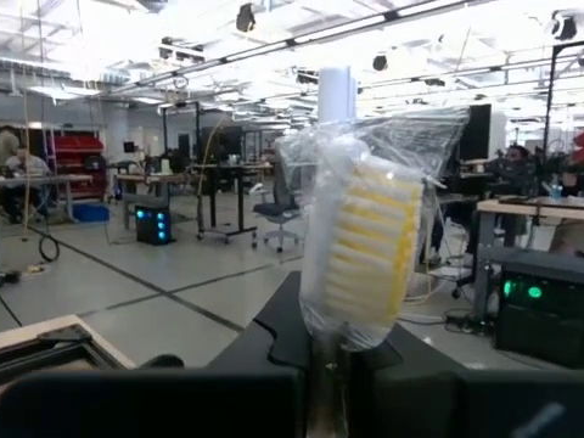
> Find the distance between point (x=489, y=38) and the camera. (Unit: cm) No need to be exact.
About 514 centimeters
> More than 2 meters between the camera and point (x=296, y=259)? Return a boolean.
True
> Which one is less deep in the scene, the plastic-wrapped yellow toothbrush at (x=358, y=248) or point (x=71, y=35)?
The plastic-wrapped yellow toothbrush at (x=358, y=248)
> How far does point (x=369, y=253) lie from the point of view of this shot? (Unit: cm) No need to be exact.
About 7 centimeters
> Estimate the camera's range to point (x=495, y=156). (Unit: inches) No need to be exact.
About 118 inches
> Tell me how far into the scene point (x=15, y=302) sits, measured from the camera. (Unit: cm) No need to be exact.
About 288 centimeters
